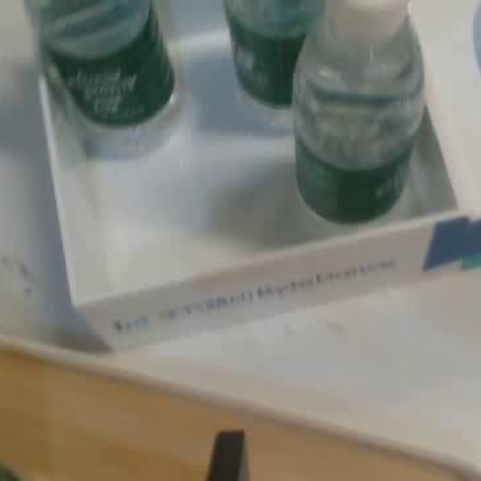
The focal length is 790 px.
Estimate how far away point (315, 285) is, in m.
0.420
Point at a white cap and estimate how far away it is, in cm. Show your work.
Pixel: (362, 20)
Endpoints: (332, 21), (404, 21)
Size in the image = 404 − 332 = 72 px
Actual size ≈ 2.8 cm
Depth = focal length × actual size ÷ size in the image = 790 × 2.8 ÷ 72 = 30.7 cm
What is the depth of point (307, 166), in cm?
39.2
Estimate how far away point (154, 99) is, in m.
0.439
